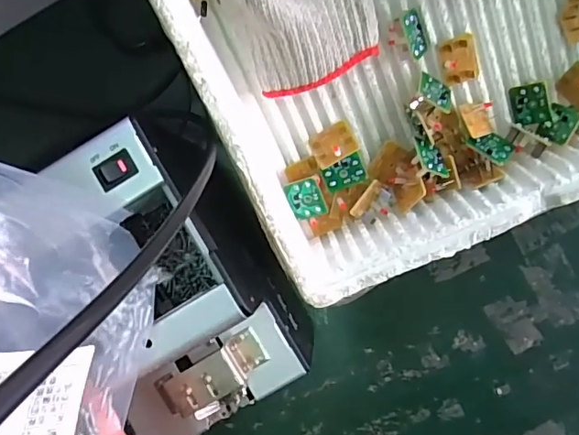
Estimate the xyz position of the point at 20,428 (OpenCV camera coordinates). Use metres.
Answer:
(-0.112, 0.088, 0.213)

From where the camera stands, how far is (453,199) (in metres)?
0.351

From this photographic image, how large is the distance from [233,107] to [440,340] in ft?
0.771

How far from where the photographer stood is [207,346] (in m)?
0.330

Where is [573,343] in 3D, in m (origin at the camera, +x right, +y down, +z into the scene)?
(0.215, 0.096, 0.386)

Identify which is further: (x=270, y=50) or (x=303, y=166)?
(x=303, y=166)

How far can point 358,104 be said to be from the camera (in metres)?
0.351

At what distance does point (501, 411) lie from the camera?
0.392 meters

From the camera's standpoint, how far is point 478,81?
0.351 meters

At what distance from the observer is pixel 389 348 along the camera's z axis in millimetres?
401

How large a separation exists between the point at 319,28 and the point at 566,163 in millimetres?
181

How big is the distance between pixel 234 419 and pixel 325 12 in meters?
0.312

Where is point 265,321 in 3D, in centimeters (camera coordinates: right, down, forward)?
(-1.5, 6.7, 32.7)

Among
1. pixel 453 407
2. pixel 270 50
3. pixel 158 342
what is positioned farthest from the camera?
pixel 453 407

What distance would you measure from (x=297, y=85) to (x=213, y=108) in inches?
2.53

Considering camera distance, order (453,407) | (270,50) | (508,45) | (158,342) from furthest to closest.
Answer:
1. (453,407)
2. (508,45)
3. (270,50)
4. (158,342)

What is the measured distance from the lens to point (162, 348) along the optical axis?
269mm

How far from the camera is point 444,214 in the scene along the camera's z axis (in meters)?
0.341

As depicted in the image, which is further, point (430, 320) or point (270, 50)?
point (430, 320)

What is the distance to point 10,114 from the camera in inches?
19.06

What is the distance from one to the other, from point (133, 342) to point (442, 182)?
227mm

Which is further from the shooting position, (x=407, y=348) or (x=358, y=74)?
(x=407, y=348)

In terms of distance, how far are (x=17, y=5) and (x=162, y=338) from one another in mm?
307
